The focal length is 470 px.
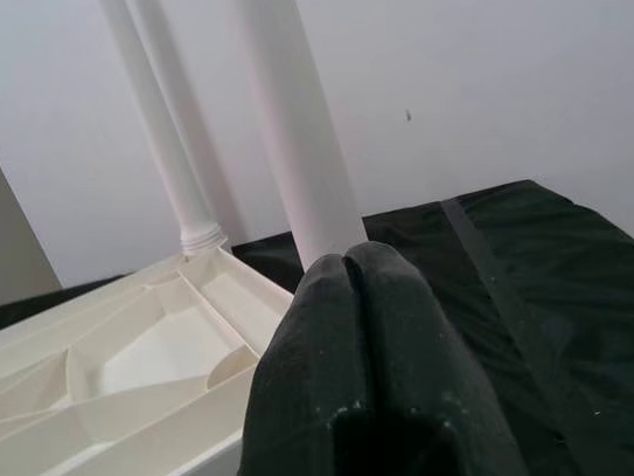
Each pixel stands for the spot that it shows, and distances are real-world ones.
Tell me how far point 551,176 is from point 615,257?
177 mm

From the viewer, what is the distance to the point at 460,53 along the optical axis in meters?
0.467

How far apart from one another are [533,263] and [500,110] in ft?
0.651

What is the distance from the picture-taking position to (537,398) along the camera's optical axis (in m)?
0.218

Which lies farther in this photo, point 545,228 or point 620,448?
point 545,228

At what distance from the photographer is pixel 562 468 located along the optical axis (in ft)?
0.599

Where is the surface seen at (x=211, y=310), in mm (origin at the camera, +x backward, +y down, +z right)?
(-379, 58, -84)

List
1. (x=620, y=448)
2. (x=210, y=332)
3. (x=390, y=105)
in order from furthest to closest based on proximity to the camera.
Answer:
1. (x=390, y=105)
2. (x=210, y=332)
3. (x=620, y=448)

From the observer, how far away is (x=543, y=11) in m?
0.438

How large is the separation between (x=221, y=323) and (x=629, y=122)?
0.418m

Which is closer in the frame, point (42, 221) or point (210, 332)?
point (210, 332)

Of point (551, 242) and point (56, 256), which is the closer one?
point (551, 242)

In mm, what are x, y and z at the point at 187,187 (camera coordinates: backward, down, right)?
(-548, -59, -151)

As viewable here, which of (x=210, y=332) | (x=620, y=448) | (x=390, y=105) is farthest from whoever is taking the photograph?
(x=390, y=105)

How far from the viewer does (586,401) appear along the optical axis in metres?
0.210

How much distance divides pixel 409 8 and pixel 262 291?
32.0 centimetres

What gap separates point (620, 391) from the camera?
0.691 feet

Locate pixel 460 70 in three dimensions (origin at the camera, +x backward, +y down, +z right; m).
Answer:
(-0.472, -0.168, 0.145)

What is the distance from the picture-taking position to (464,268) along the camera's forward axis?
362 millimetres

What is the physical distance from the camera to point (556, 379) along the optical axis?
226mm

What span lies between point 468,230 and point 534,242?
66 mm

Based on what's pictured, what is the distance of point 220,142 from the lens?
0.550 meters

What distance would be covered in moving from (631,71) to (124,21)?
1.592ft
